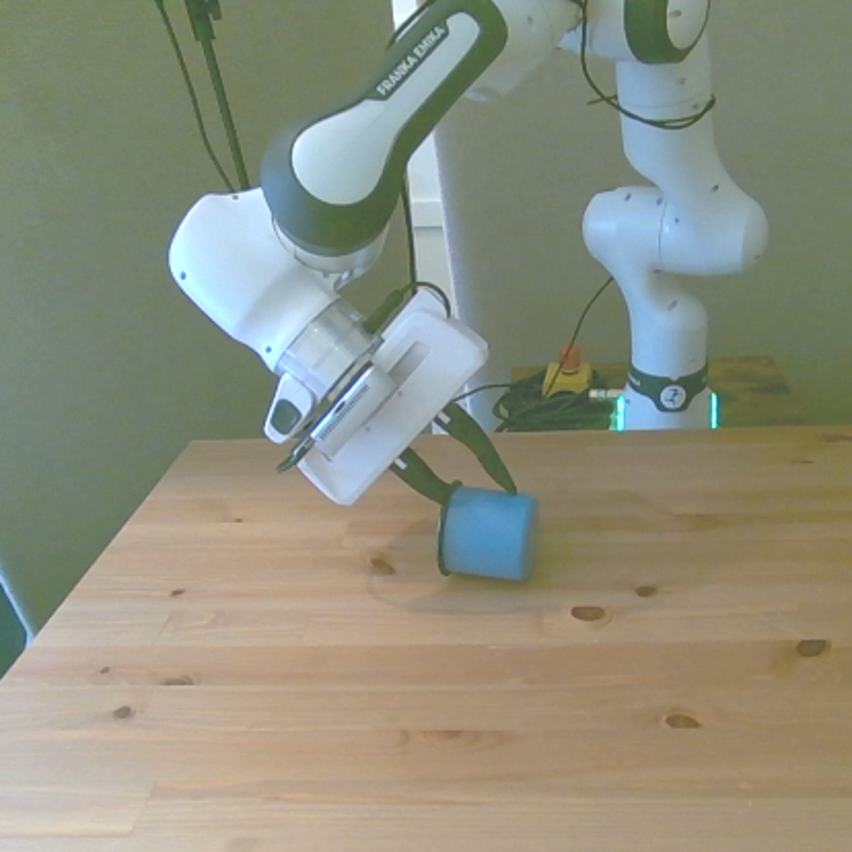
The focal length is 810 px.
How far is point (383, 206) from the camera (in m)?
0.602
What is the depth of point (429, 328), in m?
0.668
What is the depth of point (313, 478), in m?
0.725
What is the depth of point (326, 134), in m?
0.580
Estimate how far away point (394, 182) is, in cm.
60.5
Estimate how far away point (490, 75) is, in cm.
67.6
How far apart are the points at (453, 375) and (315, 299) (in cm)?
12.7
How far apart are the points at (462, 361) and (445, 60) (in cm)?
23.0
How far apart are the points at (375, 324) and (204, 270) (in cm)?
13.6
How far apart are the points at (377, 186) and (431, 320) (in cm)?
11.3
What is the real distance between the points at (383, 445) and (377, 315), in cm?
11.1
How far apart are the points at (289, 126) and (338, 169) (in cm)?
5.0
